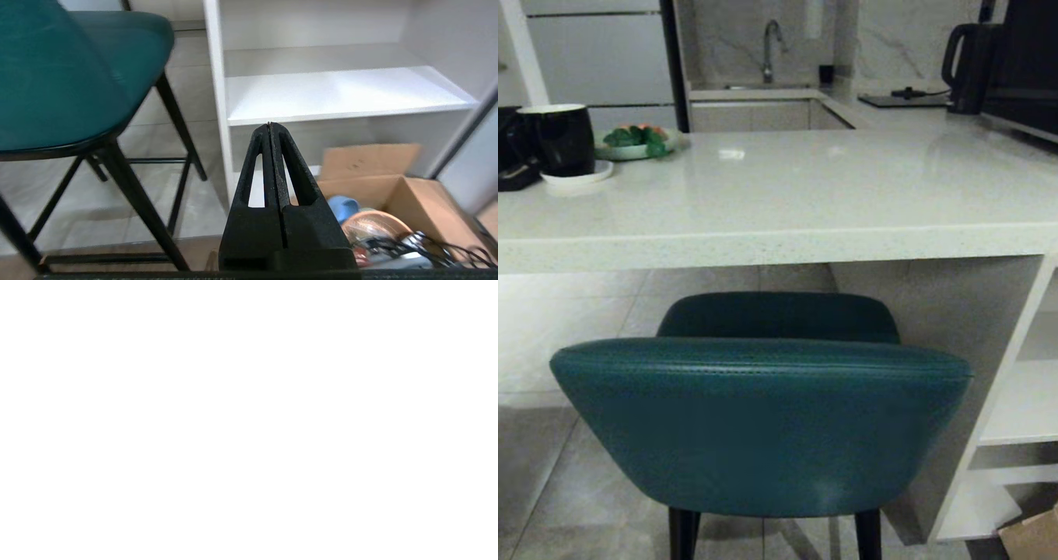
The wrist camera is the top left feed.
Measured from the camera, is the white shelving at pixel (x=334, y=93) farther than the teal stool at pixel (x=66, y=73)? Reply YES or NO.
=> YES.
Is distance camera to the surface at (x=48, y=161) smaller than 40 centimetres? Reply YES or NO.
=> NO.
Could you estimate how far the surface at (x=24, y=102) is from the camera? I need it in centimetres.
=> 27.3 centimetres.
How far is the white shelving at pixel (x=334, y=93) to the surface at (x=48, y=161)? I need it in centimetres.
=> 114.9 centimetres.
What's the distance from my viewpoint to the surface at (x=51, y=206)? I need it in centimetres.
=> 67.6 centimetres.
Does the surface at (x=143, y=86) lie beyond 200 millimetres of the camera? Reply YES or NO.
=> YES.
